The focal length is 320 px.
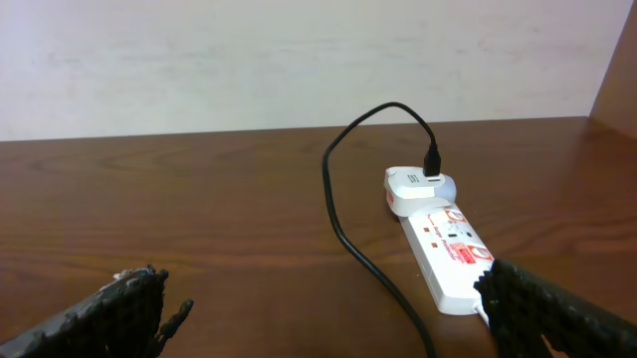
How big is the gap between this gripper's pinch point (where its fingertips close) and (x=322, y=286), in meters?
0.22

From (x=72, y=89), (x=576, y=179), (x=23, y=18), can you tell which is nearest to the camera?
(x=576, y=179)

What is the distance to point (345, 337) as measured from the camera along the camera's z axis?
0.843 ft

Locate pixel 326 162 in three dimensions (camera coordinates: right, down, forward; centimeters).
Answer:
(1.7, -2.2, 48.5)

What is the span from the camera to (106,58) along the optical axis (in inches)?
20.99

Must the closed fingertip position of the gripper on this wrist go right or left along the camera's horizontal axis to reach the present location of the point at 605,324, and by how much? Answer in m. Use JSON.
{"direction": "right", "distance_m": 0.053}

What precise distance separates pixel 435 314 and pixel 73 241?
39.2 centimetres

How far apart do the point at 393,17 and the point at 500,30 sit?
7.37 inches

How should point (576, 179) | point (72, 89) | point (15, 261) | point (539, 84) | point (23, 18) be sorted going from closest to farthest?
point (15, 261)
point (576, 179)
point (23, 18)
point (72, 89)
point (539, 84)

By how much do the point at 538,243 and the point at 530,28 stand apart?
15.86 inches

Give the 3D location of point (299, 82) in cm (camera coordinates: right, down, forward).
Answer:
(-3.0, -17.0, 57.6)

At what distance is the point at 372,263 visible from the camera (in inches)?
12.62

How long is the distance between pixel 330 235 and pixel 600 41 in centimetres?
60.2

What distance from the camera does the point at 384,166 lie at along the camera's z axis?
19.24 inches

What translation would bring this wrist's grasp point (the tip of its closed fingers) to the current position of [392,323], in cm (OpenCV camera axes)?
(6.4, 8.6, 17.1)

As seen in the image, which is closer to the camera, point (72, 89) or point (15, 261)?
point (15, 261)

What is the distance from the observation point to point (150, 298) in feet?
0.29

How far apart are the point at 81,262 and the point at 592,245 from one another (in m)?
0.54

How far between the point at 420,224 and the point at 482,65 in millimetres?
394

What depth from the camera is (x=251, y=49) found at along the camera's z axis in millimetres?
541

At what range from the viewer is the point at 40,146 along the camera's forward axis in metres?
0.58

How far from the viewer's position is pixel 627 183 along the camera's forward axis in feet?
1.42

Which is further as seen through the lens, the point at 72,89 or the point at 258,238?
the point at 72,89

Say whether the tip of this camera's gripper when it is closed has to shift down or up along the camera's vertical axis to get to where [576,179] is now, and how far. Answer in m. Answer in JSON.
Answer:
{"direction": "up", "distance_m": 0.032}

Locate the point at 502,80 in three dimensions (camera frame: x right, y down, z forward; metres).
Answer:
(0.343, -0.180, 0.590)

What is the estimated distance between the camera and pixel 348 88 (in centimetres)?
58.7

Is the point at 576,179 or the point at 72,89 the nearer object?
the point at 576,179
